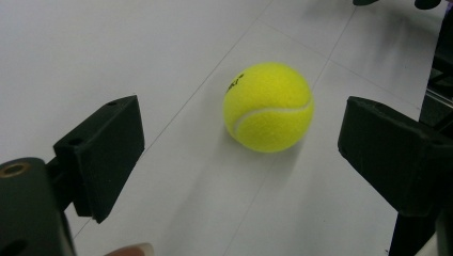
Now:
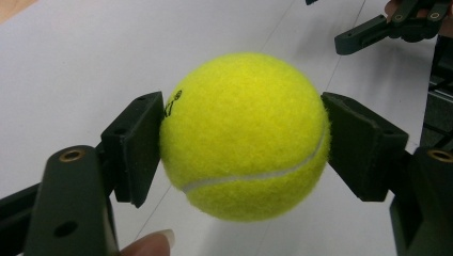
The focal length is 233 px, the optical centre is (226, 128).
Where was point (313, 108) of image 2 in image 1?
moved
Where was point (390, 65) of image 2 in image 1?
[398, 34]
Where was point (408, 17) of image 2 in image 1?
moved
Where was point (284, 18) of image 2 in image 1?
out of view
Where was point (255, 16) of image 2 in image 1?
out of view
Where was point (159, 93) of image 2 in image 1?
on the gripper
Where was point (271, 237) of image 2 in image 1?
[273, 186]
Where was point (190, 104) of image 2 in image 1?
moved
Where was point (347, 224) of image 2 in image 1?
[350, 179]
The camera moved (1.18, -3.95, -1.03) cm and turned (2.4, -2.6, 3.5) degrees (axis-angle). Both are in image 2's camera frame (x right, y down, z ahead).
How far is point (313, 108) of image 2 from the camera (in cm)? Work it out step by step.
Match in image 1: it moved, so can't triangulate
Depth by eye: about 8.8 cm
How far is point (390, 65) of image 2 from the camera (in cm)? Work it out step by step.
Match in image 1: (398, 34)
Lens distortion: small
Without the rotation = (398, 34) rotated by (-2.4, 2.6, -3.5) degrees = (406, 31)
Shift in y = 31 - 65 = -34 px
Pixels from centre = 31 - 128 = -97 px
Depth = (focal length * move down - pixels from centre * move ahead) / shift = (233 * (-3.95) - (-97) * (-1.03)) / (-34) = (-920.35 - 99.91) / (-34) = -1020.26 / (-34) = 30.0 cm
